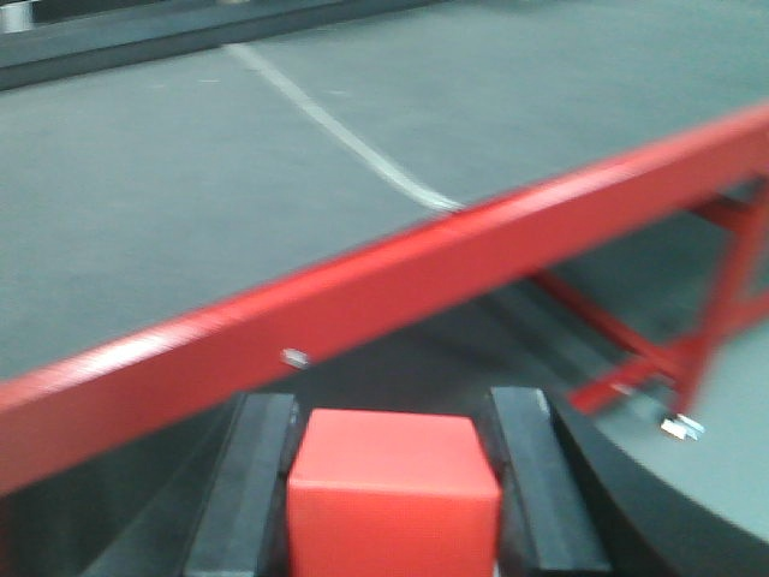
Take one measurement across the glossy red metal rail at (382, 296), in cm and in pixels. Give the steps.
Physical size ≈ 9.7 cm
Endpoints: (363, 248), (396, 328)
Size in pixels = √((396 - 363)² + (328 - 248)²) = 87 px
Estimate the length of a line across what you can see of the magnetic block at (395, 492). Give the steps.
Physical size ≈ 3.3 cm
Endpoints: (286, 492), (501, 492)
Size in pixels = 501 - 286 = 215 px
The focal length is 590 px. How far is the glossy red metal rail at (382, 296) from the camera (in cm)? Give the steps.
Depth = focal length · physical size / size in pixels = 590 · 9.7 / 87 = 65.8 cm
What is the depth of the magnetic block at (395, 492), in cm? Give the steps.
Depth = focal length · physical size / size in pixels = 590 · 3.3 / 215 = 9.1 cm
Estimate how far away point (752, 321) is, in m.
1.57
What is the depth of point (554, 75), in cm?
102.0
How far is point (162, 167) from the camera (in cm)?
81.9
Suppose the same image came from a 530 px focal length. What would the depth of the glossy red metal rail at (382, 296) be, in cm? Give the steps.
Depth = focal length · physical size / size in pixels = 530 · 9.7 / 87 = 59.1 cm
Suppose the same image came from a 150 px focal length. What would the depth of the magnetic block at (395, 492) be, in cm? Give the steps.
Depth = focal length · physical size / size in pixels = 150 · 3.3 / 215 = 2.3 cm
